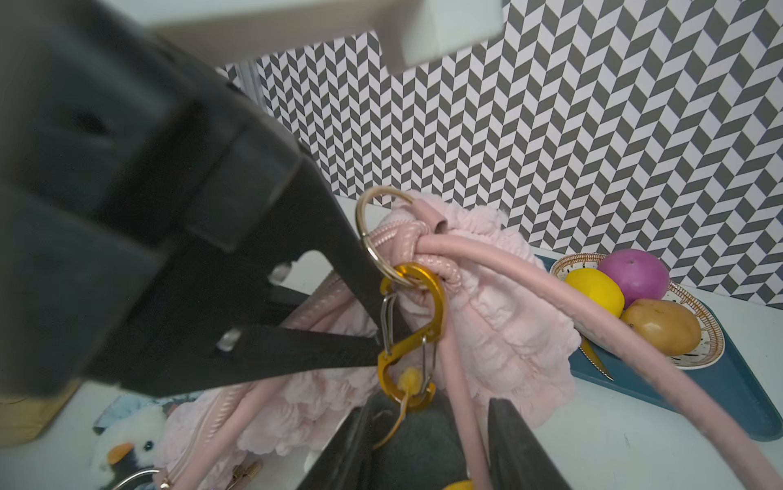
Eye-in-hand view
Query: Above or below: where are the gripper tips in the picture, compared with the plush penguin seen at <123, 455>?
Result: above
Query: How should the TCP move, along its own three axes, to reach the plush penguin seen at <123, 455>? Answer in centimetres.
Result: 23.6 to the left, then 15.2 down, then 6.8 forward
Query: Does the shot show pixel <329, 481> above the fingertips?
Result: no
